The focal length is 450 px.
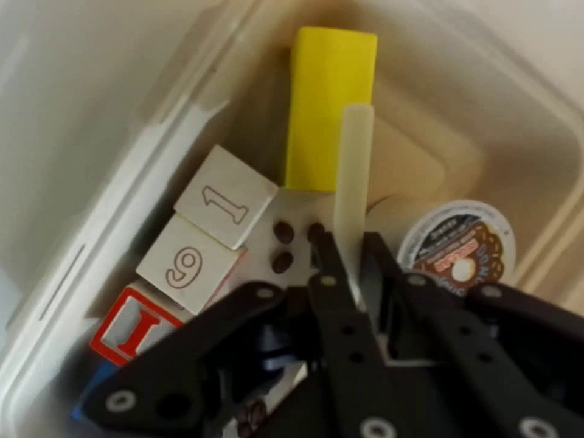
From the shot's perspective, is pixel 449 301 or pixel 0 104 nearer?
pixel 449 301

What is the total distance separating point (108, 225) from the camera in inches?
6.27

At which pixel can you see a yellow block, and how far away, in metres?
(331, 90), 0.171 metres

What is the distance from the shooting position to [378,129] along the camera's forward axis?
0.208 m

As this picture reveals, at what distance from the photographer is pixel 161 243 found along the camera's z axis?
171mm

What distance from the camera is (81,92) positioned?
0.189 metres

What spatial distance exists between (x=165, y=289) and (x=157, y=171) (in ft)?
0.154

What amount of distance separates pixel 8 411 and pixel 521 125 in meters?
0.233

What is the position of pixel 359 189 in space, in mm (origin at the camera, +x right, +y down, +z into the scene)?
(24, -11, 164)

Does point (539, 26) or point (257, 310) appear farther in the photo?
point (539, 26)

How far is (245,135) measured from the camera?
0.200 meters

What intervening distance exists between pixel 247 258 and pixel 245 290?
8.5 cm

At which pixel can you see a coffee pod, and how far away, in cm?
(460, 244), 16.9 cm

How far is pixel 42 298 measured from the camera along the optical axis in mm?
153

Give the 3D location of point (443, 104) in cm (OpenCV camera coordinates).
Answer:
(6.7, -5.1, 20.3)

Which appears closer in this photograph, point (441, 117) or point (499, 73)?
point (499, 73)

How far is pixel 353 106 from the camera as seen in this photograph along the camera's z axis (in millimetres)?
158

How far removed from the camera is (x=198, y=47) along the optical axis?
0.489ft

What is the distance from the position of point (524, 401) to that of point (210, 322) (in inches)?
2.58
